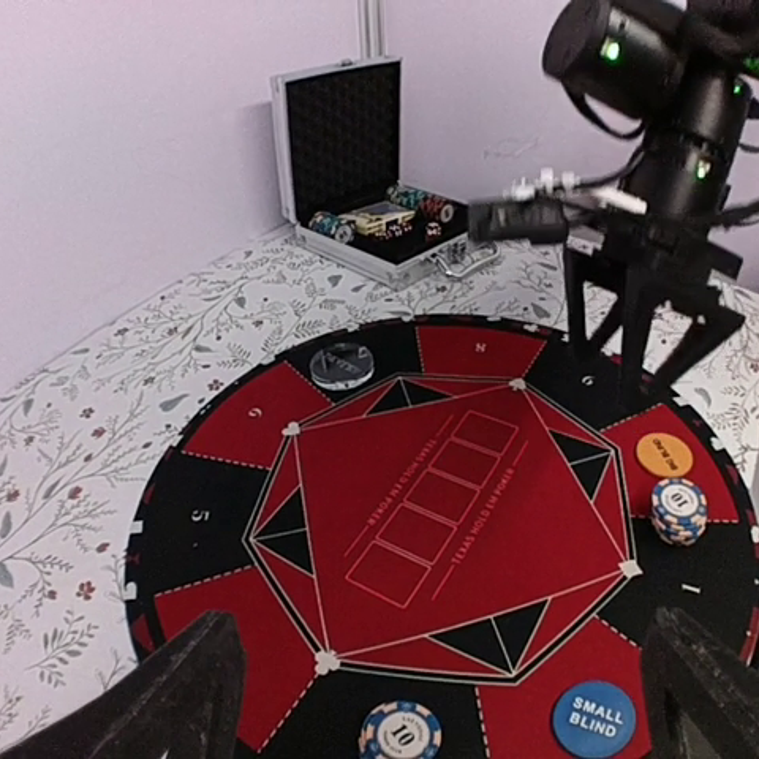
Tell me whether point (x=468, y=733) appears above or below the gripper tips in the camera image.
Point (x=468, y=733) appears below the gripper tips in the camera image.
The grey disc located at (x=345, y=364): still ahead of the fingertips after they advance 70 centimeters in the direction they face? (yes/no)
no
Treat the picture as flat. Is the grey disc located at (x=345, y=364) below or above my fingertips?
In the picture, the grey disc located at (x=345, y=364) is above the fingertips.
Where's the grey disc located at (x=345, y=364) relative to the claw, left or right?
I'd say left.
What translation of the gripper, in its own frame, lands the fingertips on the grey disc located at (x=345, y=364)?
It's 9.1 centimeters to the left, 12.1 centimeters down and 39.3 centimeters forward in the gripper's frame.
